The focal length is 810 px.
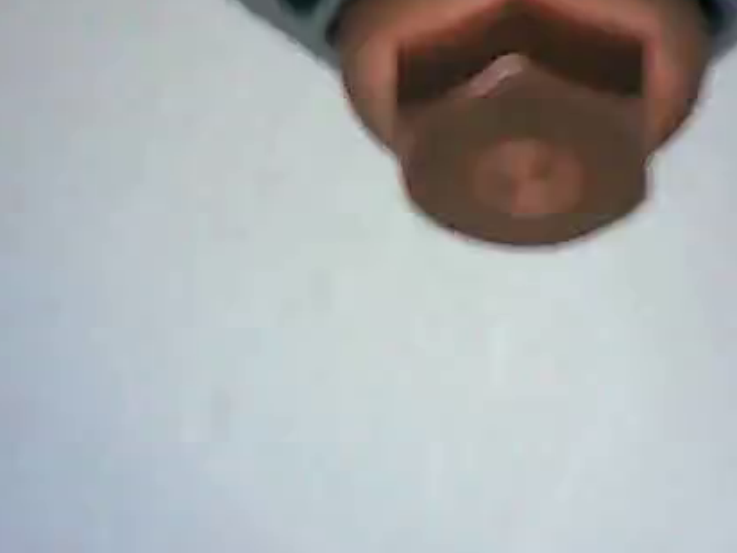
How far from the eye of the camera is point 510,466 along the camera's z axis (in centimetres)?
27.7

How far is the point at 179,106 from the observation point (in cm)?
27.4

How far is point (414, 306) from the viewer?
27.3 centimetres

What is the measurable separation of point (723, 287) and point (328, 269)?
12.3 centimetres

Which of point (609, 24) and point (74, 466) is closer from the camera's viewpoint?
point (609, 24)

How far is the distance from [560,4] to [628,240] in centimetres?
20.1

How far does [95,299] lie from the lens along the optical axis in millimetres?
296

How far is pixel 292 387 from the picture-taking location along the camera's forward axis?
28.7 cm

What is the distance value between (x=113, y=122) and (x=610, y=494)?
0.689 feet

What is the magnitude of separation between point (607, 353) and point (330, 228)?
98 millimetres

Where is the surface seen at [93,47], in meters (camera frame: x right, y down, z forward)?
(-0.095, -0.080, 0.275)

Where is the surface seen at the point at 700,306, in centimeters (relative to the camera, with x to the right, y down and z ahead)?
(10.1, 0.9, 25.5)

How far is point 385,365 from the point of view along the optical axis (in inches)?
11.00

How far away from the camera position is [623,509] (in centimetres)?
27.1

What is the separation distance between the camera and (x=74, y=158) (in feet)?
0.93

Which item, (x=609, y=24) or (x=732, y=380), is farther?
(x=732, y=380)
